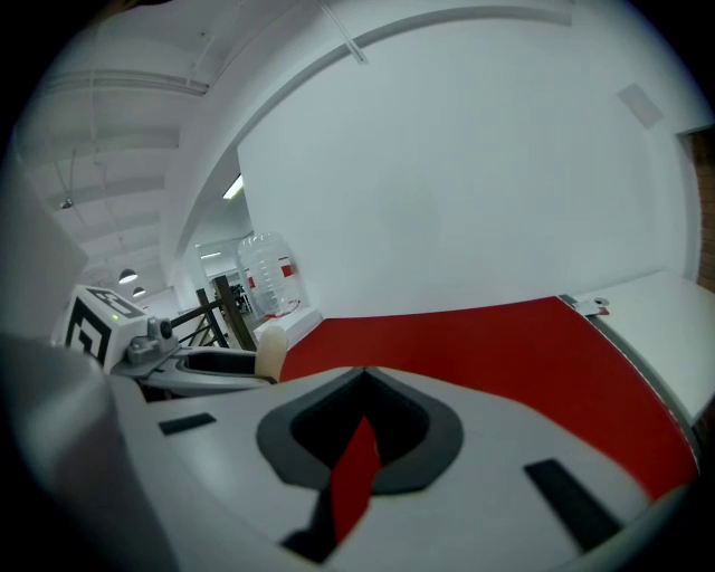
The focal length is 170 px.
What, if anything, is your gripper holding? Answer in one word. Nothing
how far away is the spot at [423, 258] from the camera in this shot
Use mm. 655 millimetres
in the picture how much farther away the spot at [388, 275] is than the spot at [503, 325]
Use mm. 271 millimetres
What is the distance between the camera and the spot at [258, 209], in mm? 921 millimetres
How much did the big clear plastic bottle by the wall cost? Can't tell from the photo.
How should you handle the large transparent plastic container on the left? Grip it gently and keep it upright, since thin plastic can dent or slip.
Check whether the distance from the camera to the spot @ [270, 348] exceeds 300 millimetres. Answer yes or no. No
